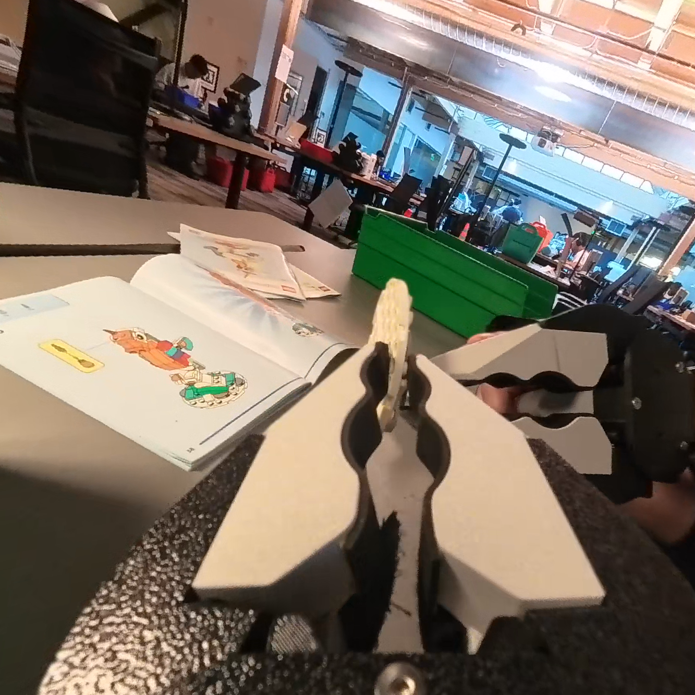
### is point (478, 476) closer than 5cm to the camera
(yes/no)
No

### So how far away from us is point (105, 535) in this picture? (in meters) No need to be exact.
It's 0.17m away.

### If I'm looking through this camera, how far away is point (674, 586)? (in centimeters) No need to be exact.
It's 5cm away.

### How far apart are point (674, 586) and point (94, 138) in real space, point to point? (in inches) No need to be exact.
Somewhere around 93in.

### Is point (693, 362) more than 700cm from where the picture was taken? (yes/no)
No

